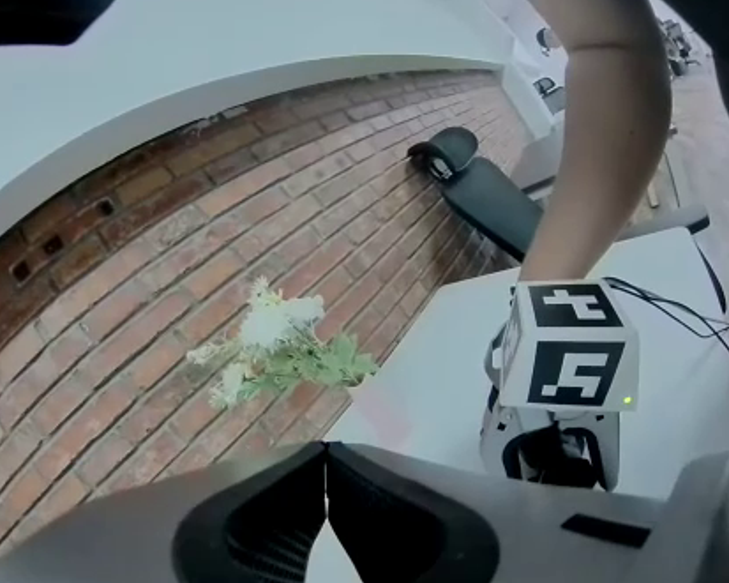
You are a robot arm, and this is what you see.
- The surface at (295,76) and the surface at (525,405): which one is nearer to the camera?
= surface at (525,405)
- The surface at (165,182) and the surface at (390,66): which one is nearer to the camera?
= surface at (165,182)
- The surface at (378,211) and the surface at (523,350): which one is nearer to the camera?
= surface at (523,350)
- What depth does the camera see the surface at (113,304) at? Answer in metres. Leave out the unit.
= 0.330
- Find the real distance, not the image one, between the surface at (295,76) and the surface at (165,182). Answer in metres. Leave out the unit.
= 0.407
